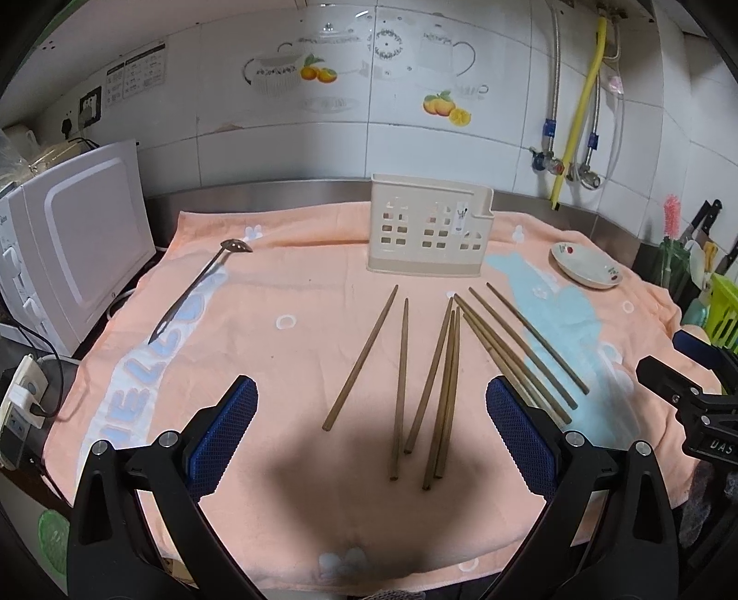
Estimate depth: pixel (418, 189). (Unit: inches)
14.3 inches

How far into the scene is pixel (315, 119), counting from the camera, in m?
0.427 metres

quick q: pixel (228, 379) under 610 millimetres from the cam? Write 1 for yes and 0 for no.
1

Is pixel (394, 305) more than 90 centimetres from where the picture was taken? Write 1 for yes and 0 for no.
0

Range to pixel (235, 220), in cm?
48.0 centimetres

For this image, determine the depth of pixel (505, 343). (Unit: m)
0.314 metres

